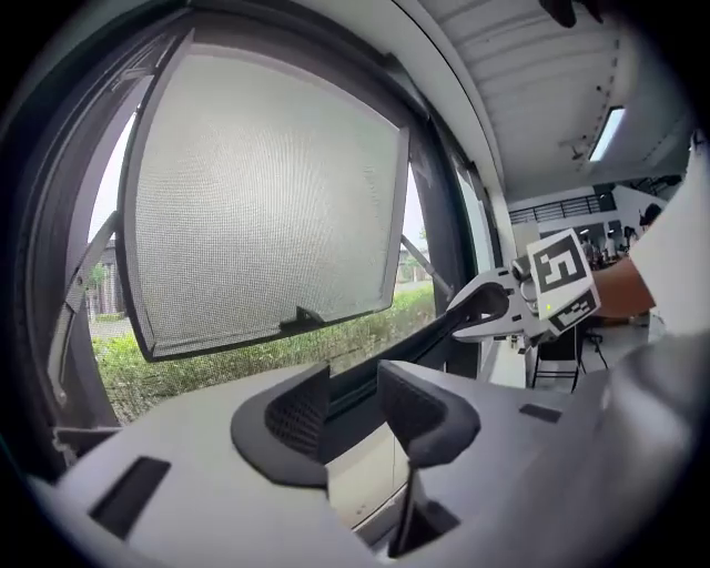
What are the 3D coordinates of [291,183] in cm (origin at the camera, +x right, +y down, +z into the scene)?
(-15.8, -25.0, 37.6)

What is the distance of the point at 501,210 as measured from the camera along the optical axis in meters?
2.156

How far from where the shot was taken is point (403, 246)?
0.644 m

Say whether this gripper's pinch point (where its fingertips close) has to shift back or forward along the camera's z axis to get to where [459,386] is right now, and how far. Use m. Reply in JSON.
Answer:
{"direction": "back", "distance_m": 0.052}

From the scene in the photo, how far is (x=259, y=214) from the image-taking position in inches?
13.79

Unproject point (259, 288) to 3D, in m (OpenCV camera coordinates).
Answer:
(-0.239, 0.018, 0.392)

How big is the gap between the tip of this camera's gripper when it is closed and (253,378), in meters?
0.071

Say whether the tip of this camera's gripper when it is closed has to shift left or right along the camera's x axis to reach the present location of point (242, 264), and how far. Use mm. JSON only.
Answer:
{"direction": "left", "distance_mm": 271}

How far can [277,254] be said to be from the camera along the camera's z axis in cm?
40.4

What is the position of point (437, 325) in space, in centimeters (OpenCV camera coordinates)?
(17.7, 9.2, 32.6)

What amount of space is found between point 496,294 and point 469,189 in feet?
5.676

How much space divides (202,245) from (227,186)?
14.0 centimetres

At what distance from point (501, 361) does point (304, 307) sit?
1.754 m

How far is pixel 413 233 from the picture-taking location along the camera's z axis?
62.4cm

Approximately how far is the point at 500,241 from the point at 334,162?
122.10 inches

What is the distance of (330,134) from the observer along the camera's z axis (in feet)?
1.289

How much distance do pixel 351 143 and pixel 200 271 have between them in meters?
0.552

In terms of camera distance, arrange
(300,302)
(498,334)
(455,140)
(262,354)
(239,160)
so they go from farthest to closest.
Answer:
(455,140) > (262,354) > (300,302) > (239,160) > (498,334)

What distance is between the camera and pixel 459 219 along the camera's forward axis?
486mm

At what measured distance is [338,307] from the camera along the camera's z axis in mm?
572

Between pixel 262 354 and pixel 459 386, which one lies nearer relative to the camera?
pixel 459 386

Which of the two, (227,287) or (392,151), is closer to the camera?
(227,287)

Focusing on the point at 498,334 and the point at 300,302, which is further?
the point at 300,302

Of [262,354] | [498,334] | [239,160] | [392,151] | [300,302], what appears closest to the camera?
[498,334]

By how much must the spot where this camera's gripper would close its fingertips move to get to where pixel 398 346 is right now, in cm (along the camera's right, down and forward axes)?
(6.1, 4.5, 13.0)

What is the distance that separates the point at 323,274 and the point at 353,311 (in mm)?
180

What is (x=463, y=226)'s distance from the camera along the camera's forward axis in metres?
0.483
